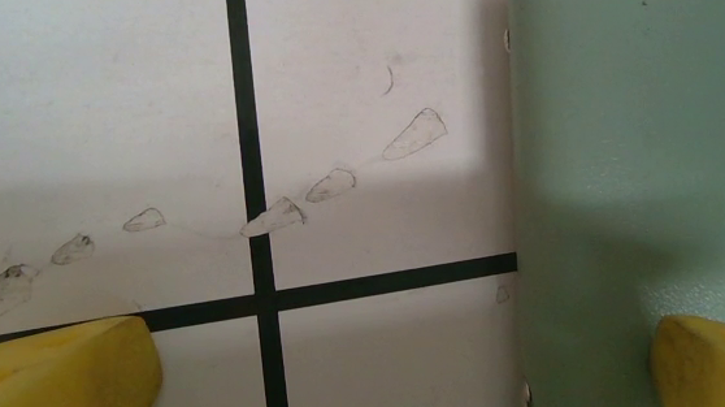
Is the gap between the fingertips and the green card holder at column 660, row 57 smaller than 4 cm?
nope
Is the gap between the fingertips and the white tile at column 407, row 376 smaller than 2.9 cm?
yep
